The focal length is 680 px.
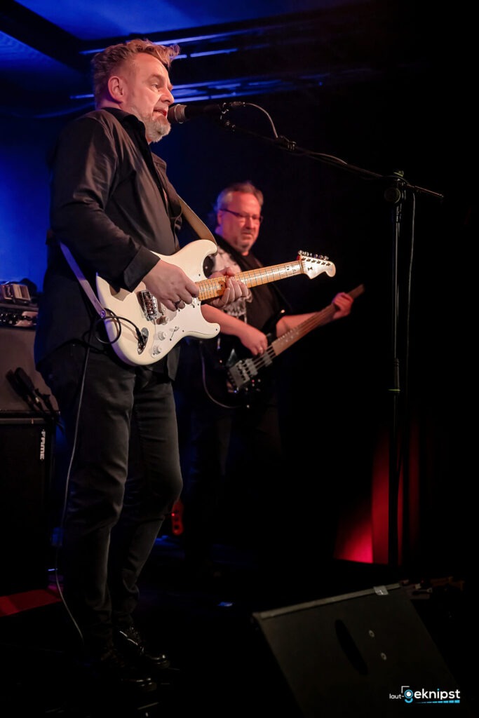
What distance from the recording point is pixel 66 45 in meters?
4.71

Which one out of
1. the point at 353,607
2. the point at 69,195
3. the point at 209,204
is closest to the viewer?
the point at 353,607

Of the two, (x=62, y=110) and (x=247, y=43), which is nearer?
(x=247, y=43)

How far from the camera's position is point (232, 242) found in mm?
4238

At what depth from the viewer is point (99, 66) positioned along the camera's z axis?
2.59m

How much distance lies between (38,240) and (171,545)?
104 inches

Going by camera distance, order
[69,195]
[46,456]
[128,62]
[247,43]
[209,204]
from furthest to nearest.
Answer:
[209,204]
[247,43]
[46,456]
[128,62]
[69,195]

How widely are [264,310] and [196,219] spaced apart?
4.54 ft

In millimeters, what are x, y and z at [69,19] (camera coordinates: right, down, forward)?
(-1127, -2257, 4492)

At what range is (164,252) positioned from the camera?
2508 millimetres

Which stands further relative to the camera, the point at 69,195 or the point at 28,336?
the point at 28,336

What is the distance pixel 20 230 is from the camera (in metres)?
5.32

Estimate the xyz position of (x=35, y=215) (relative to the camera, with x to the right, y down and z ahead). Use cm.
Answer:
(-162, -114, 538)

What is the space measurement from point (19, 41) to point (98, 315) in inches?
122

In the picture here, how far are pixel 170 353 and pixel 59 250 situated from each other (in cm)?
53

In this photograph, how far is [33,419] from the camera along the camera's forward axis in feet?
11.2

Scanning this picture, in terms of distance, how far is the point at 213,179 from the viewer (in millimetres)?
5113

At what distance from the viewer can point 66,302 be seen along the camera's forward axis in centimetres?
225

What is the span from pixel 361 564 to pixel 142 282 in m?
2.67

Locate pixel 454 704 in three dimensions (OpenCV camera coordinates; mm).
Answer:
(534, 857, 1678)

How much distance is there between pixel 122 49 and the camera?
2586 mm

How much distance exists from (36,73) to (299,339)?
279cm

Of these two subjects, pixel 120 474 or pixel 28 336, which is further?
pixel 28 336
